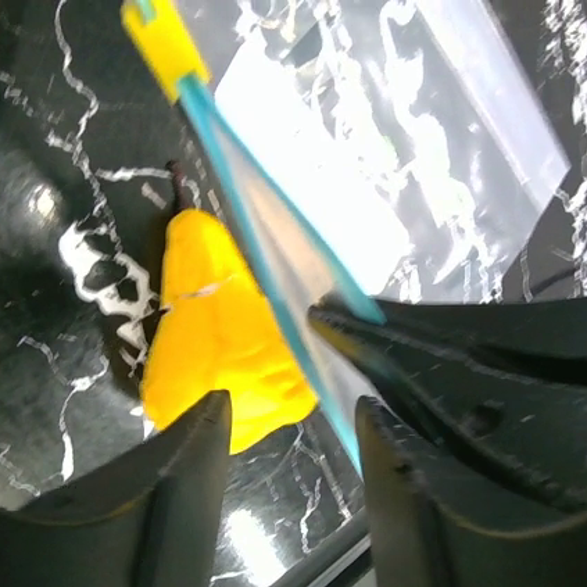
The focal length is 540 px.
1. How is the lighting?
It is bright, with glare washing out parts of the scene.
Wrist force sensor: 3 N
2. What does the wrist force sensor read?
The wrist force sensor reads 3 N.
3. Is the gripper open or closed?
It looks open.
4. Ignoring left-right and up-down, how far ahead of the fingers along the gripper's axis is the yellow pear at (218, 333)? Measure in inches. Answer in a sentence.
In the pointing direction, the distance still to close between the jaws and the yellow pear at (218, 333) is 1.4 in.
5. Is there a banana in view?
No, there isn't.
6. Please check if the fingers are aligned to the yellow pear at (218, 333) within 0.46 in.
No.
